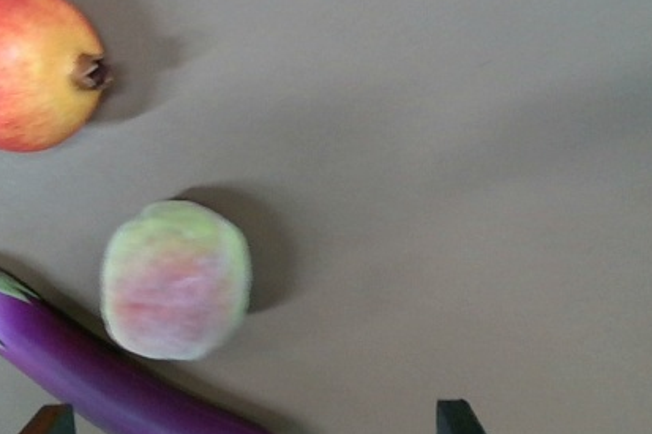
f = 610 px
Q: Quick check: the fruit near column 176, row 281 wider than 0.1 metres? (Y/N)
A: N
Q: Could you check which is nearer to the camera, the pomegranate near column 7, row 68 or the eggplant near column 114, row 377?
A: Looks like the pomegranate.
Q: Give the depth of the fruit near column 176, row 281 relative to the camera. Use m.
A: I'd estimate 0.276 metres.
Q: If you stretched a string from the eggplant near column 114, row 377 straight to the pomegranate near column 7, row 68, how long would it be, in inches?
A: Approximately 6.9 inches.
